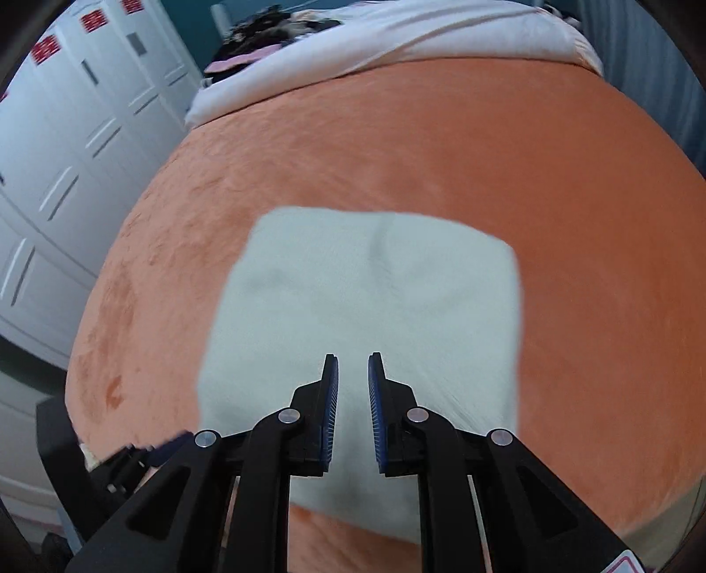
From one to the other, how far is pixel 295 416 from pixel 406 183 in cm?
32.4

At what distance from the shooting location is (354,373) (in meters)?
0.18

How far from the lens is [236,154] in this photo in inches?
20.41

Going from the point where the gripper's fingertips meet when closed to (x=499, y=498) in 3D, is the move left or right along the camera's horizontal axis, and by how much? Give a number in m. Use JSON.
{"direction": "right", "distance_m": 0.036}

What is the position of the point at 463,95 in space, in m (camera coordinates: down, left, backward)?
(-0.435, -0.235, -0.436)

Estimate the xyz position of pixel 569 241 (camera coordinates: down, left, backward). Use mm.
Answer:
(-63, -242, -234)

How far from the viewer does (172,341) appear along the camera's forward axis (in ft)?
1.01

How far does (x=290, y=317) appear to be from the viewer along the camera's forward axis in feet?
0.69

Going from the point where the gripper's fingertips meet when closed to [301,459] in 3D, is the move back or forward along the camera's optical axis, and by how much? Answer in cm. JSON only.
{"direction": "back", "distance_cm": 6.2}

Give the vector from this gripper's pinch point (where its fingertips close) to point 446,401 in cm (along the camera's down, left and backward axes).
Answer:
(3.0, -5.7, -3.0)

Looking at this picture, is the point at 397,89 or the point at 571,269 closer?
the point at 571,269

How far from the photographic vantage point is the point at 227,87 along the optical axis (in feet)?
2.12

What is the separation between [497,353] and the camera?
165 millimetres

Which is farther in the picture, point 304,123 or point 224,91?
point 224,91

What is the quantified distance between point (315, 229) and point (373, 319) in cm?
10.6

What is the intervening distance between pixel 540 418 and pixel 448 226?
0.613 ft

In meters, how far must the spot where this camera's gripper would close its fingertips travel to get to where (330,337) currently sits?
0.07

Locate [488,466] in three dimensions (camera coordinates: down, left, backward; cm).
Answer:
(4.9, -3.9, -6.1)

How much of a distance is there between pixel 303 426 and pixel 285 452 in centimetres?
1.1

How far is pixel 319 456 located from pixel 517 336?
16.2 centimetres

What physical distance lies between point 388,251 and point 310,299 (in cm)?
7.4

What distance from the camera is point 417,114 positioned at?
1.376 feet

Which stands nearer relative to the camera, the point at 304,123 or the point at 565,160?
the point at 565,160

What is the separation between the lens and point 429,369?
0.17 meters

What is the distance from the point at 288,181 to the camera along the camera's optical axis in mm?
399

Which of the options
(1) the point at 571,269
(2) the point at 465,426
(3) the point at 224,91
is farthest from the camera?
(3) the point at 224,91

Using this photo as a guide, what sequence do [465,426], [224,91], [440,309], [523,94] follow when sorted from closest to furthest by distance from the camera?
[465,426] < [440,309] < [523,94] < [224,91]
